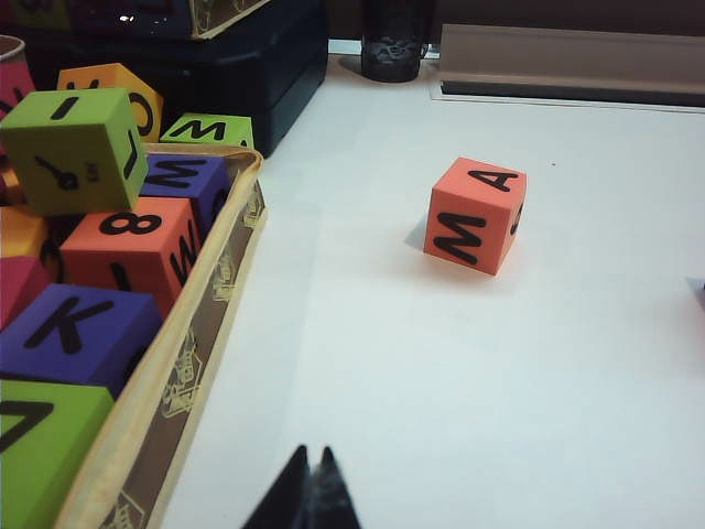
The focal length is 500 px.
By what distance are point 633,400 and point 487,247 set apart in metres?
0.116

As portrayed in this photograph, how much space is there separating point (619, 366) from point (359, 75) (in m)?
0.481

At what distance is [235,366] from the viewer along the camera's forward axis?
0.259m

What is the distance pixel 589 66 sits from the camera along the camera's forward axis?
63.2cm

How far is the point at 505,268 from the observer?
0.330 meters

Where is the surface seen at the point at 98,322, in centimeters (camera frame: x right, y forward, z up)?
(-10.7, 20.4, -2.3)

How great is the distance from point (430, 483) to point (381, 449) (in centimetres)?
2.5

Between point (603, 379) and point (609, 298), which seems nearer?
point (603, 379)

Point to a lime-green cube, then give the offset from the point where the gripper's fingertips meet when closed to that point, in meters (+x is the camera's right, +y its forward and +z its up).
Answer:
(76,149), offset (-0.133, 0.156, 0.096)

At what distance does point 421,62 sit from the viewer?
66.9 cm

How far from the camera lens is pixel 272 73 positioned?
41.2 cm

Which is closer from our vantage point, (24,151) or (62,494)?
(62,494)

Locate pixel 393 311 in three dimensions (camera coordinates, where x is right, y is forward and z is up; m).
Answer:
(0.019, 0.294, -0.027)

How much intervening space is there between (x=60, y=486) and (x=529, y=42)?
65.4cm

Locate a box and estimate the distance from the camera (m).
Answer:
[199, 332], 0.241 m

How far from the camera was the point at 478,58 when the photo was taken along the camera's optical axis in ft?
2.081

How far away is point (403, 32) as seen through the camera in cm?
58.4

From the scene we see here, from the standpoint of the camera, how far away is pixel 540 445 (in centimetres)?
22.8

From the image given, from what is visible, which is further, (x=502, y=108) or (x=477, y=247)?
(x=502, y=108)

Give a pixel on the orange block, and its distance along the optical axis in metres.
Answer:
(476, 215), 0.305 metres
